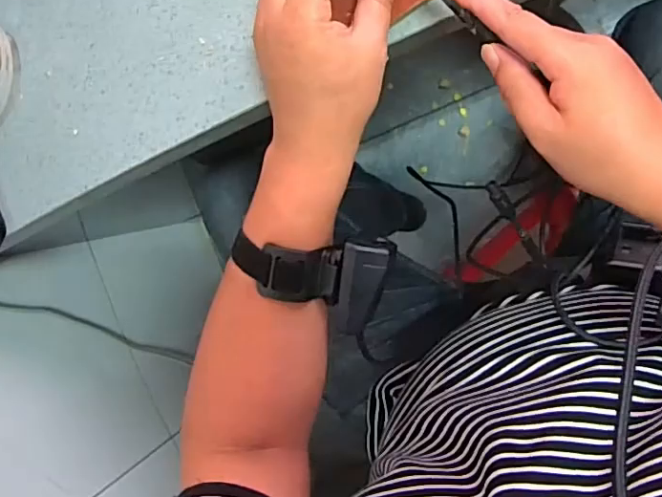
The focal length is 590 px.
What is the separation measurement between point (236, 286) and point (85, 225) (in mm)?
676

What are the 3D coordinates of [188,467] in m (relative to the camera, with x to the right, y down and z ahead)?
(-0.104, 0.157, 0.388)

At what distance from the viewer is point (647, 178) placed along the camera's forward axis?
0.922ft

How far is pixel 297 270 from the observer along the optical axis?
1.268ft

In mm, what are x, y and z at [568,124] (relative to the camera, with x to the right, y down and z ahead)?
(125, -64, 288)

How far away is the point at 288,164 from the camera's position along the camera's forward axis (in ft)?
1.225

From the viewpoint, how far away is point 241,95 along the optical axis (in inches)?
16.63

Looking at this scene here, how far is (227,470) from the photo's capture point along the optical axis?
1.247 feet

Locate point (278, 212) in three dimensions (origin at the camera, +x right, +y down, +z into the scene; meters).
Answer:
(-0.034, -0.022, 0.380)

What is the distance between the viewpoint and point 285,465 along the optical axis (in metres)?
0.407

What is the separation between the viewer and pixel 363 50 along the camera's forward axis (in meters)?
0.340

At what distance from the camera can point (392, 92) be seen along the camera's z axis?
1129mm

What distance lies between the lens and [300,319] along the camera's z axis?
40.2 centimetres
